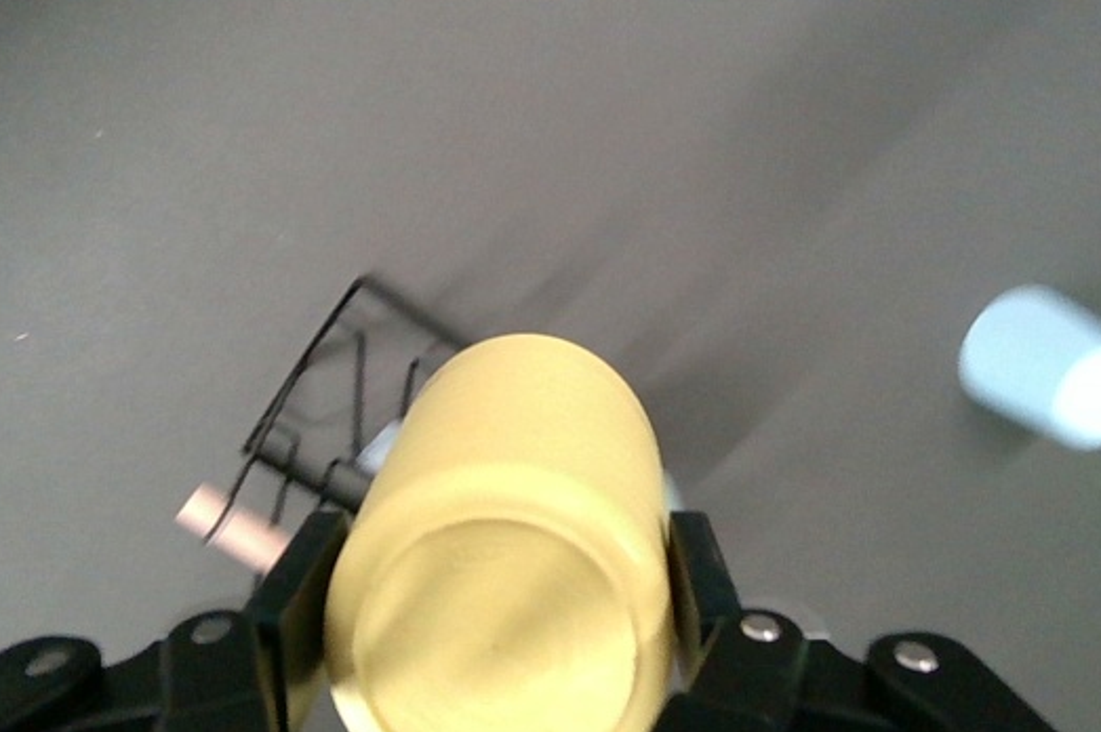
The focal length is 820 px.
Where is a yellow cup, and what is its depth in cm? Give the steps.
Position in the image: (497, 558)
Edges: (339, 555), (666, 555)
Size in pixels = 666 - 339 = 327 px
Actual size: about 5.4 cm
Depth = focal length * actual size / size in pixels = 820 * 5.4 / 327 = 13.5 cm
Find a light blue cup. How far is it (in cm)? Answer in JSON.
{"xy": [1059, 369], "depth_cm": 45.5}
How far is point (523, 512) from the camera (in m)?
0.128
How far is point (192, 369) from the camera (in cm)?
48.6
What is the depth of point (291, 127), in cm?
45.6
